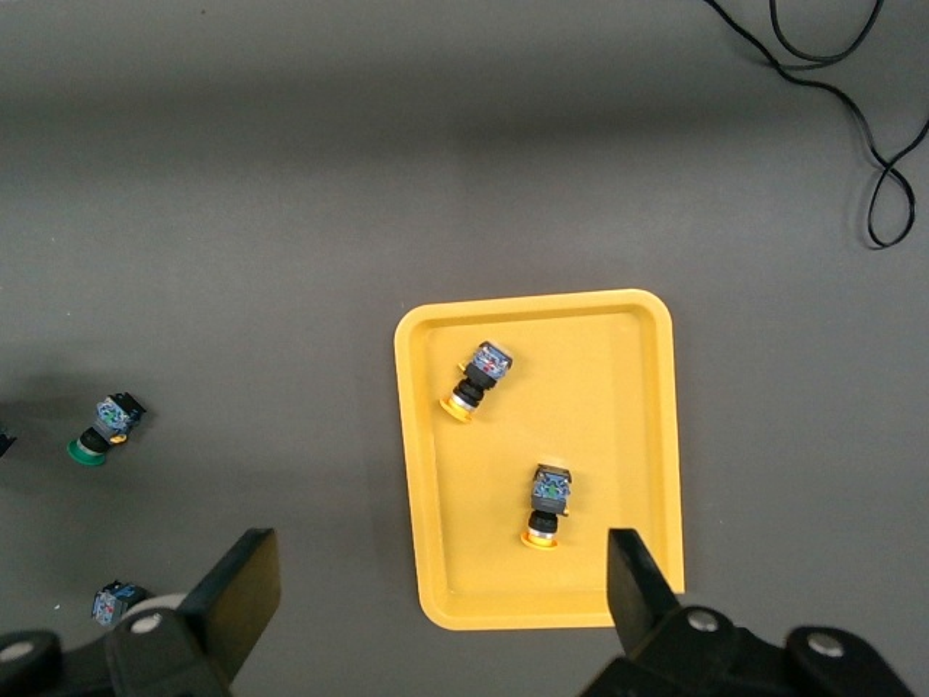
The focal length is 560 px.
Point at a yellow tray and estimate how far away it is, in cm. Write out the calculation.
Position in the image: (582, 402)
Edges: (530, 296), (555, 627)
Span in pixels = √((555 − 530)² + (627 − 296)²) = 332 px
Real span ≈ 33.1 cm
Depth = focal length × real span / span in pixels = 560 × 33.1 / 332 = 55.8 cm
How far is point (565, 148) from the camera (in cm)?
54.5
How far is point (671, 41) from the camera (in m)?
0.53
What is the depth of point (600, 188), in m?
0.55
